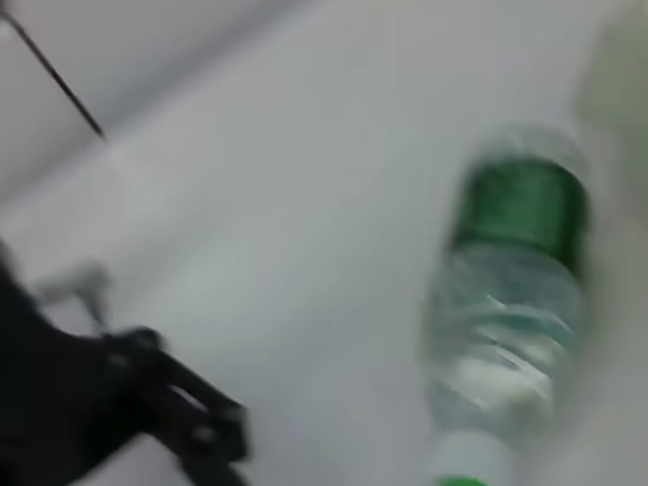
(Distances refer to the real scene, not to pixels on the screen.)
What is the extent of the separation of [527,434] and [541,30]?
31.2 centimetres

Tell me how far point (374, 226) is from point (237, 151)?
177 millimetres

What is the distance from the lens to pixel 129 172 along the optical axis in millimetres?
758

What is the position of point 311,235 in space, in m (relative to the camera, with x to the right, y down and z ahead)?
(-0.007, -0.004, 0.576)

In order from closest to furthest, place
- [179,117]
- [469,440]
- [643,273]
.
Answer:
[469,440]
[643,273]
[179,117]

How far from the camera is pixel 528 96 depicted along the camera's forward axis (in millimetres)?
577

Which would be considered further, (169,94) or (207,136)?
(169,94)

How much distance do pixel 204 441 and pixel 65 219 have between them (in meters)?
0.46

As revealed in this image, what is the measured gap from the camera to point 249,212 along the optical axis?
0.63 m

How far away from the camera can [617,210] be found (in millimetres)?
465

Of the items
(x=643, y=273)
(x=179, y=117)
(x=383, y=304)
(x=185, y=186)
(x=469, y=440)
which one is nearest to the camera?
(x=469, y=440)

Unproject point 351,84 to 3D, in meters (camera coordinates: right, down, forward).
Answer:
(0.018, -0.104, 0.696)

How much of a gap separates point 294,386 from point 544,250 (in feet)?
0.49

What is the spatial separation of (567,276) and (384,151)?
0.772 ft

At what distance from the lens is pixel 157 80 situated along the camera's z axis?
84.3 cm

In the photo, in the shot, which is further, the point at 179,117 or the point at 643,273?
the point at 179,117

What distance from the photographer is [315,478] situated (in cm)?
43.1

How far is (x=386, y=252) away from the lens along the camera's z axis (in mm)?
529

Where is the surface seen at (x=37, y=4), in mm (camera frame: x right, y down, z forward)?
(-203, -170, 783)

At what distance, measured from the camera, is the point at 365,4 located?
30.88 inches

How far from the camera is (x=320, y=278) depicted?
1.774 ft

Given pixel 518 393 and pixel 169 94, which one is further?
pixel 169 94

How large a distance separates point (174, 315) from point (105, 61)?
308 millimetres
